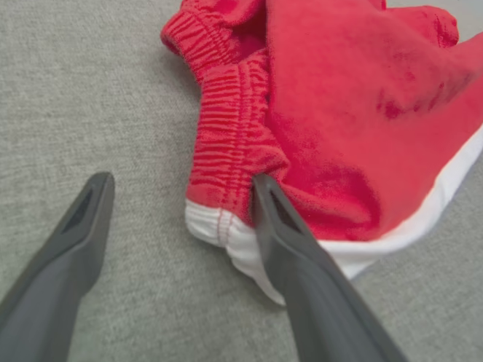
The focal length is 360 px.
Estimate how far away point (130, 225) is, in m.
0.11
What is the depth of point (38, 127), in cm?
12.5
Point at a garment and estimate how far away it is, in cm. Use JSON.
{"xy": [350, 96], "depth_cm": 12.5}
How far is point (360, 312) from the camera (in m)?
0.06
